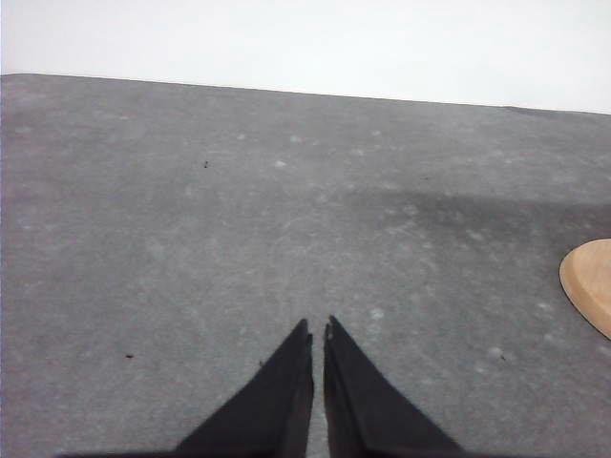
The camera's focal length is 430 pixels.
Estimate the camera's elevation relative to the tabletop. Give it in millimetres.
It's 205 millimeters up.
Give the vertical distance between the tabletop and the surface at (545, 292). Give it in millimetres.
Its height is 0 millimeters.
